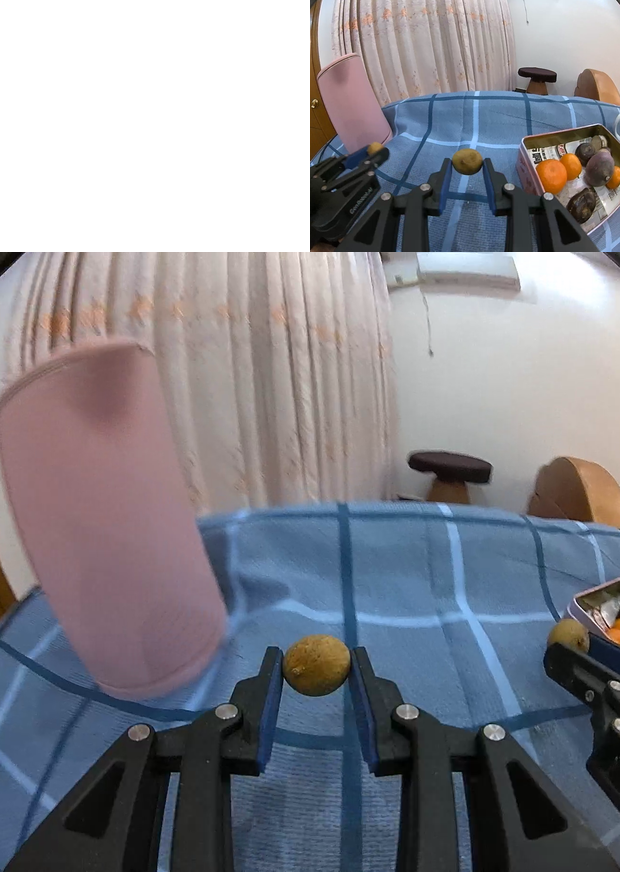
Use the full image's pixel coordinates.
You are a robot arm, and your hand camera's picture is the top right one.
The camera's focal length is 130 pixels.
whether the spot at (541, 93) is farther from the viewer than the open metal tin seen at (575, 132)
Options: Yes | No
Yes
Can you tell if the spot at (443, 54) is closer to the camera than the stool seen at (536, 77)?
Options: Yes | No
Yes
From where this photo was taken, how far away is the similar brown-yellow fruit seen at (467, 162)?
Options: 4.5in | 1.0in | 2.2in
4.5in
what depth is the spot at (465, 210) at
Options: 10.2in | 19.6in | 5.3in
5.3in
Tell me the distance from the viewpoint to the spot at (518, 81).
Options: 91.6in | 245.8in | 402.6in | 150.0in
91.6in
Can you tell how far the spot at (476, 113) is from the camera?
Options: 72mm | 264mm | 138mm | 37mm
264mm
